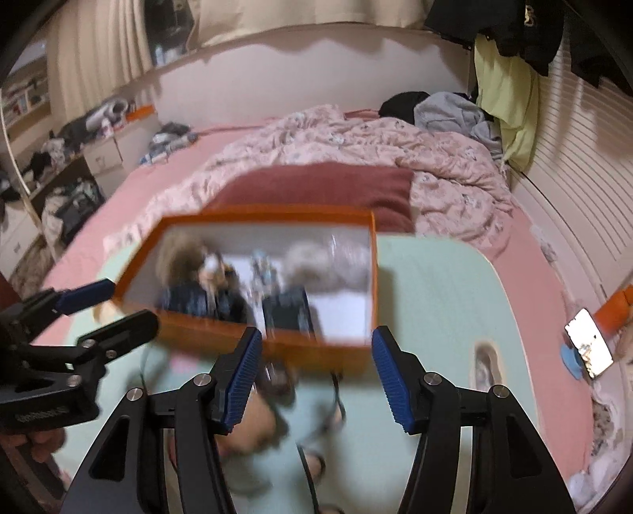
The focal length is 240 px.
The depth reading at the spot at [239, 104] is 1068 mm.
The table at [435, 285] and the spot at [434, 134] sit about 910 mm from each other.
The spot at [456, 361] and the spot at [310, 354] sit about 131 mm from each other.
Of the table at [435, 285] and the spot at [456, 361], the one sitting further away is the table at [435, 285].
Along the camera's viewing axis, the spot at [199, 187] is 605 mm out.
